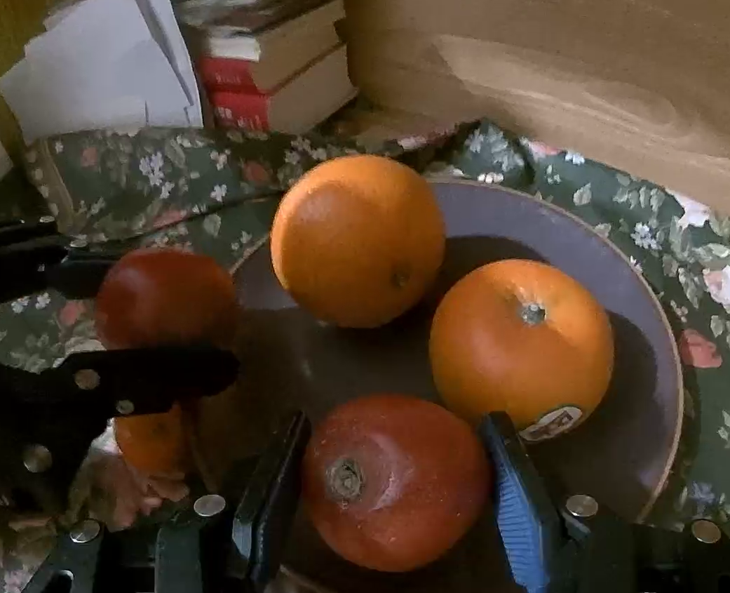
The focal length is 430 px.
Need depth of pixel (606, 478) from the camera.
about 4.9 inches
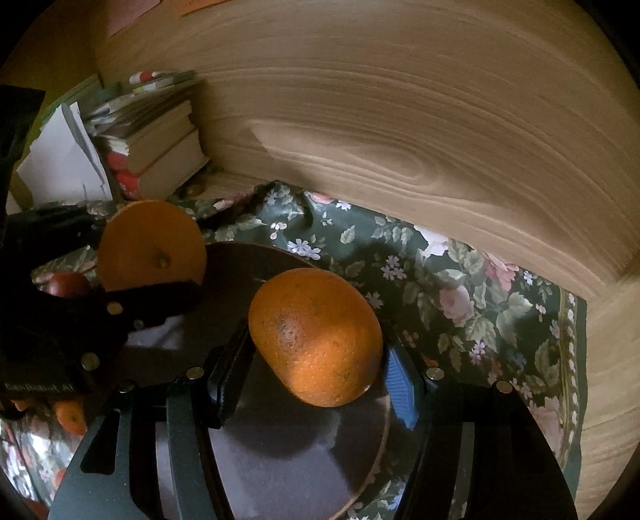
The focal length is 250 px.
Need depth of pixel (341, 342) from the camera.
about 3.2 inches
